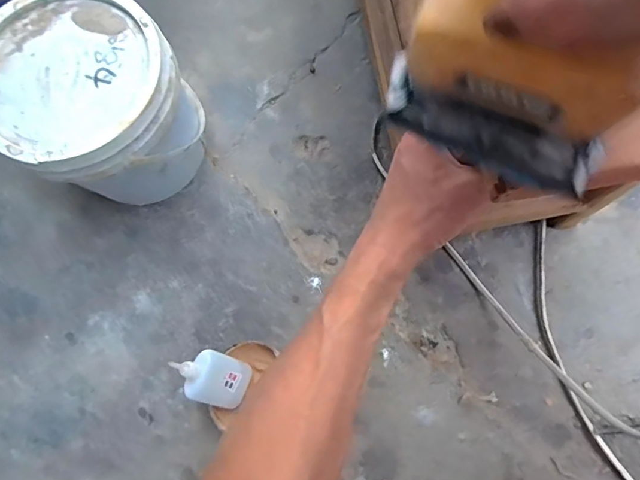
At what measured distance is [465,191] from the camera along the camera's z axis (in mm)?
284

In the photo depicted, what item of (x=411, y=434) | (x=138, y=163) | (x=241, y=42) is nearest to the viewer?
(x=138, y=163)

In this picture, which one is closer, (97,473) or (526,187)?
(526,187)

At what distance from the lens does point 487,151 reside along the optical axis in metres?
0.218

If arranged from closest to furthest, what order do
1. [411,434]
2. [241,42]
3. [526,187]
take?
[526,187] → [411,434] → [241,42]

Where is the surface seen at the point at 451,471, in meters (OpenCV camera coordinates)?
(0.146, 0.257, 0.501)

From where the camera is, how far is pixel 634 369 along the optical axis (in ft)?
1.688

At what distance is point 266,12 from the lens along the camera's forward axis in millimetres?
634

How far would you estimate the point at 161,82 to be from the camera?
1.378ft

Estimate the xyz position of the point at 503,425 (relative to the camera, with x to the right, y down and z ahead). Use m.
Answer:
(0.209, 0.211, 0.511)

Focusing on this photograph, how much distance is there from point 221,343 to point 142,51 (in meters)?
0.328

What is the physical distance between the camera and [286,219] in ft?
1.889

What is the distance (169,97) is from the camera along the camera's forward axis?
1.422 feet

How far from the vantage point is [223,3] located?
63.2cm

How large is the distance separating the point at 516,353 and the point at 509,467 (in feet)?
0.406

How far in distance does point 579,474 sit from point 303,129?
1.721 ft

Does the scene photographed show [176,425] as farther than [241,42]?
No

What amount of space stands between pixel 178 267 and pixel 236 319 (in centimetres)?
9.9

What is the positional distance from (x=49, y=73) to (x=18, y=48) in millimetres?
42

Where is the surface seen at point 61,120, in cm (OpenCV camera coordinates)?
(-24.2, -11.2, 41.5)

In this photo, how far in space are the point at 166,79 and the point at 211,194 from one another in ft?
0.582

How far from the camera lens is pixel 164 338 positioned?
54.3 centimetres

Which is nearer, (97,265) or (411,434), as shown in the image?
(411,434)
